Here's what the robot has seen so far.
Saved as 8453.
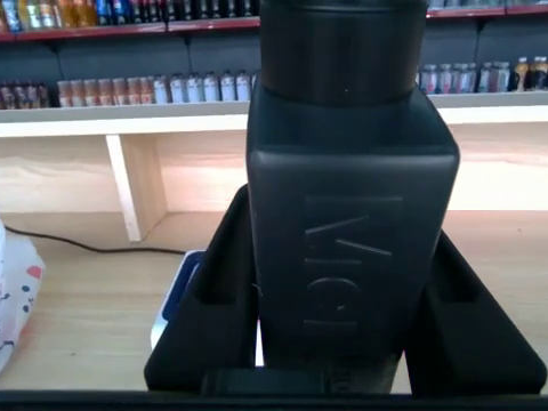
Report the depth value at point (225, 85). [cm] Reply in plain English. Along the camera's viewing axis, point (225, 85) is 184.9 centimetres out.
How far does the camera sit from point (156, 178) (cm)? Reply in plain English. Relative to the camera, point (156, 178) sits at a depth of 57.4 centimetres.
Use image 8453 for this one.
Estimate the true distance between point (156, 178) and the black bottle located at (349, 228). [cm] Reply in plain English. Measured point to point, point (156, 178) and the black bottle located at (349, 228) are 54.4 centimetres apart.
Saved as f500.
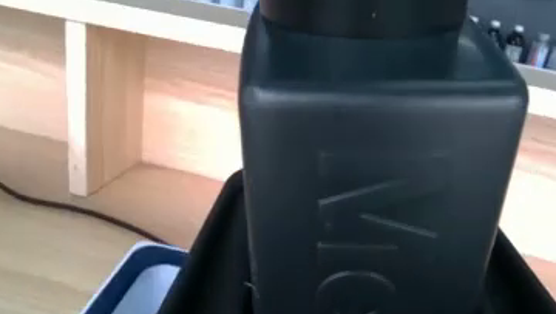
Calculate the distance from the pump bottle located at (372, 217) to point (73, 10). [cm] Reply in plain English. distance from the pump bottle located at (372, 217) to point (73, 10) is roughly 40.6 centimetres
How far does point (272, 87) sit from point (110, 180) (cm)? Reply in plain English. The actual distance between point (110, 180) and point (272, 87) is close to 46.4 centimetres.
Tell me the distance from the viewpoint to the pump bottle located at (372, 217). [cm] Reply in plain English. Measured from the camera, the pump bottle located at (372, 217) is 6.6 centimetres away.
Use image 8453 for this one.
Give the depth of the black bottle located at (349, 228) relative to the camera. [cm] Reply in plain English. Seen from the camera, the black bottle located at (349, 228) lies at a depth of 6.6 centimetres.
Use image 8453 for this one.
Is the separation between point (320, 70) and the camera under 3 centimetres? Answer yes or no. No.
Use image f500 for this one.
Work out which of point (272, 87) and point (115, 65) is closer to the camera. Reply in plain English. Of point (272, 87) and point (115, 65), the shallower in depth is point (272, 87).
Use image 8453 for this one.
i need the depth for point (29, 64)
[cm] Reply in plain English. From the lens, point (29, 64) is about 205.1 centimetres away.
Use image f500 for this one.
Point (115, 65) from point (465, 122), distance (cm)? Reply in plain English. Point (115, 65) and point (465, 122) sit about 44.8 centimetres from each other.
